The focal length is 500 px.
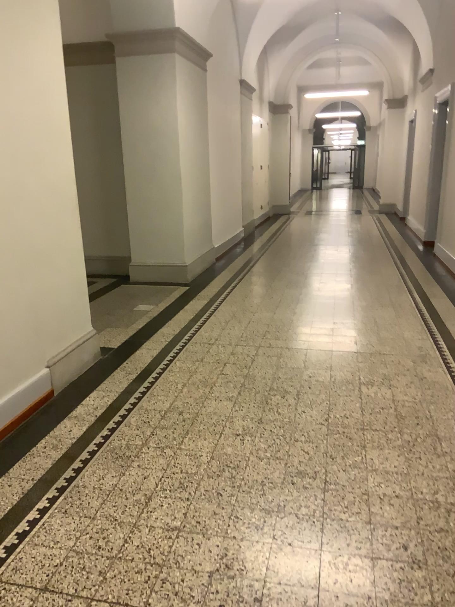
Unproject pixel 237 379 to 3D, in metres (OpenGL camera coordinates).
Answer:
(0.07, -0.59, -3.60)

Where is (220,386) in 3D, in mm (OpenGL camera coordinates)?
(-42, -622, -3496)

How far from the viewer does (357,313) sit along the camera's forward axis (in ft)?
16.4

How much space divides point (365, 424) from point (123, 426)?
1.43m

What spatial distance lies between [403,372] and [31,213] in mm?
2781

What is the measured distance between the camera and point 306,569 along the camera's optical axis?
1.92 m

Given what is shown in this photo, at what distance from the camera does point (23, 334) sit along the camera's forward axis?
316 cm

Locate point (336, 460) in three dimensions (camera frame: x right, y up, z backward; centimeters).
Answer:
(57, -85, -261)

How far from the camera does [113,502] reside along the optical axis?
7.64 ft

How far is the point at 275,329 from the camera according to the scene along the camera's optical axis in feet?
14.9

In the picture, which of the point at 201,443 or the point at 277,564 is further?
the point at 201,443

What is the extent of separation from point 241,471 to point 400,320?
2805 mm

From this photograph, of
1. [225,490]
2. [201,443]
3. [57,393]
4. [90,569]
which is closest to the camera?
[90,569]

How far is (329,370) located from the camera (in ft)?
12.2

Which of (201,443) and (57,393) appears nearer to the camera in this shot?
(201,443)

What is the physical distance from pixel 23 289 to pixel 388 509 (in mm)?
2413

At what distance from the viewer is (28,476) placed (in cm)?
253

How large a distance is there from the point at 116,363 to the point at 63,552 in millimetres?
1986

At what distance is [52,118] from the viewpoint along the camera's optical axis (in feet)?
11.1

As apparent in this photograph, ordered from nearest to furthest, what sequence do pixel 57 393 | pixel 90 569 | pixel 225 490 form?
pixel 90 569
pixel 225 490
pixel 57 393

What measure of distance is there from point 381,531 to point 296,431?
85cm

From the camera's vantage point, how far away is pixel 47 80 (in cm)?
332
